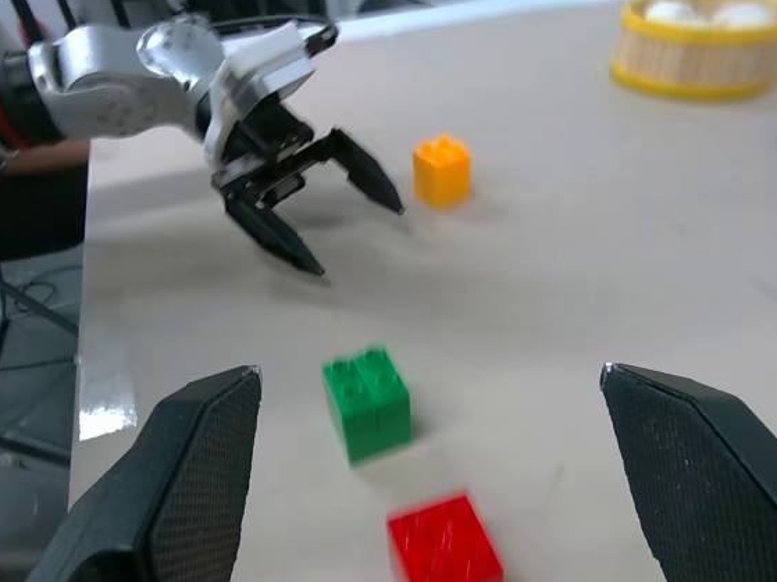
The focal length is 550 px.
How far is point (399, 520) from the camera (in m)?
0.189
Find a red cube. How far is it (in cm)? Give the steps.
Position in the image: (445, 561)
Edges: (404, 578), (492, 547)
Apparent span = sqrt((492 - 404)^2 + (578 - 547)^2) = 93 px
Actual span ≈ 3.1 cm
Distance from the camera = focal length * actual span / apparent span = 550 * 3.1 / 93 = 18.3 cm
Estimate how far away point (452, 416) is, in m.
0.258
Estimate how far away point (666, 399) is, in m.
0.081
